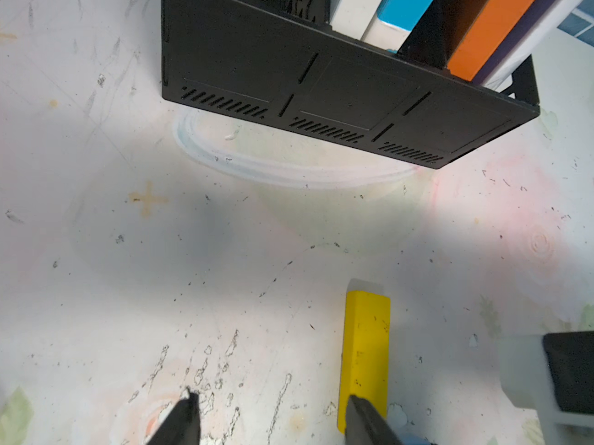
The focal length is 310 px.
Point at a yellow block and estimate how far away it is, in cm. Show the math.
Location: (368, 308)
Endpoints: (341, 361), (388, 364)
Apparent size = √((388 - 341)² + (364 - 361)²) = 47 px
Physical size ≈ 3.3 cm
Depth = focal length × physical size / apparent size = 310 × 3.3 / 47 = 21.8 cm
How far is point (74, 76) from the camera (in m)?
0.21
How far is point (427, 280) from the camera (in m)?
0.26
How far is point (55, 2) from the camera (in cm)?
21.3
